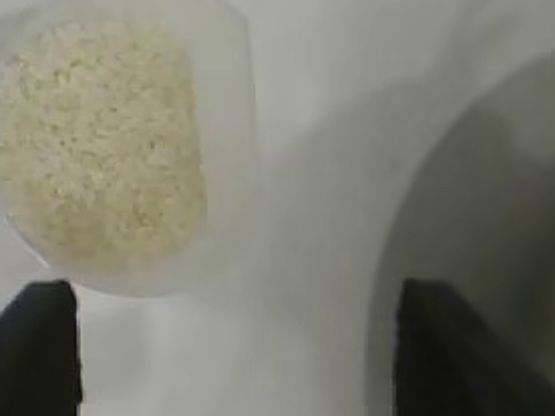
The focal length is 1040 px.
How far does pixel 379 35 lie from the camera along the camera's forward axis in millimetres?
327

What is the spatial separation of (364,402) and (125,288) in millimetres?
116

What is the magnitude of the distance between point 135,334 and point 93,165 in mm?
74

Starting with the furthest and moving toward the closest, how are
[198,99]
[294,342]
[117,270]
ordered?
[294,342] → [198,99] → [117,270]

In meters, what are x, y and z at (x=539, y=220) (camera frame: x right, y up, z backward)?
(0.085, -0.004, -0.342)

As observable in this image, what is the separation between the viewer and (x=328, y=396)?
0.32 metres

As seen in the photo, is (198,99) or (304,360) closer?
(198,99)

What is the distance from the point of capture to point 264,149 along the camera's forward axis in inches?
12.30

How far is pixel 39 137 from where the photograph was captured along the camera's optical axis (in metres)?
0.23

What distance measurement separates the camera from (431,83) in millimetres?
333

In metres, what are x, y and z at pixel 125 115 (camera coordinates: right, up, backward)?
(-0.036, 0.022, -0.244)

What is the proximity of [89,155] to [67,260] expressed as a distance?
0.03 metres

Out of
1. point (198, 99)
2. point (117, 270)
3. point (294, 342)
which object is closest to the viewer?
point (117, 270)

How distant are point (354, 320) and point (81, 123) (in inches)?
4.72

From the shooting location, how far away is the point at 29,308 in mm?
111

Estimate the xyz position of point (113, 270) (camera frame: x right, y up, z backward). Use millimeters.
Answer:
(-36, -14, -231)

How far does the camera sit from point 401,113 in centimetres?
32.8

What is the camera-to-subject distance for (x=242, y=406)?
1.006ft

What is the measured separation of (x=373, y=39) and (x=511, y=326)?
101 mm

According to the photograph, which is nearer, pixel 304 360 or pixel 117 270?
pixel 117 270

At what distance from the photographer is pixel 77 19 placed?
24.3 centimetres

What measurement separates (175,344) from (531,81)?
147mm

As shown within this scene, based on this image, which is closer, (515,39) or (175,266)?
(175,266)
